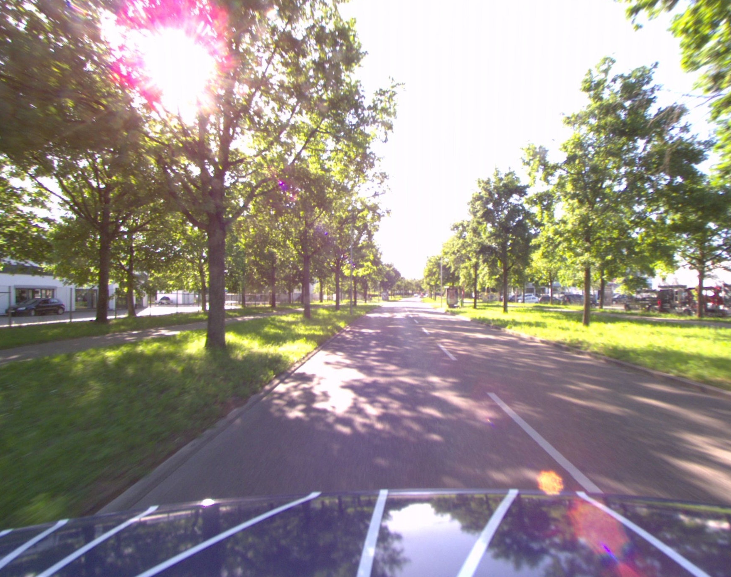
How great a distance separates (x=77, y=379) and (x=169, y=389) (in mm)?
2083

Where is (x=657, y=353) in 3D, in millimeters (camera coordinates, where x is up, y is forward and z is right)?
(-1661, 9373, 7471)

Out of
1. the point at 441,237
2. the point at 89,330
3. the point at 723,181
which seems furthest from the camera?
the point at 441,237

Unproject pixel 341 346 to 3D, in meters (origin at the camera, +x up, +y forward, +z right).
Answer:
(-1.93, 12.52, -0.74)

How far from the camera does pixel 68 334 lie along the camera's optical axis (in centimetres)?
1402

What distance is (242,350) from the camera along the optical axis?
1090 centimetres

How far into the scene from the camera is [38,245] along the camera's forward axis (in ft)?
56.6

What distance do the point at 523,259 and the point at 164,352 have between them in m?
21.2

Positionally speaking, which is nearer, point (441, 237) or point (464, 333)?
point (464, 333)

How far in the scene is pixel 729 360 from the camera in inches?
319

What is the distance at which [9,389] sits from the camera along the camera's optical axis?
6410 mm

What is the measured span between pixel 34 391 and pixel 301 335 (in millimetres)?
8568

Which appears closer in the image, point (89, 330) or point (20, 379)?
point (20, 379)

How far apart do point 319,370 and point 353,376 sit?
115 cm

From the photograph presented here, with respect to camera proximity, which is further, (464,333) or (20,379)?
(464,333)

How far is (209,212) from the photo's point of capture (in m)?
8.98

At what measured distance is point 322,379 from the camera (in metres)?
7.79

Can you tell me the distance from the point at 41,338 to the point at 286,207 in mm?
9356

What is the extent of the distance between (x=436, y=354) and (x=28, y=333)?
14.9 metres

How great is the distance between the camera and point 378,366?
29.4ft

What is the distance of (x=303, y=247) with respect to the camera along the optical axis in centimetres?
2161

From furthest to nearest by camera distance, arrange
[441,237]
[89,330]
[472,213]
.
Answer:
[441,237] → [472,213] → [89,330]

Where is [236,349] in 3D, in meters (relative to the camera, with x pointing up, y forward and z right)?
(-1.74, 10.91, -3.55)
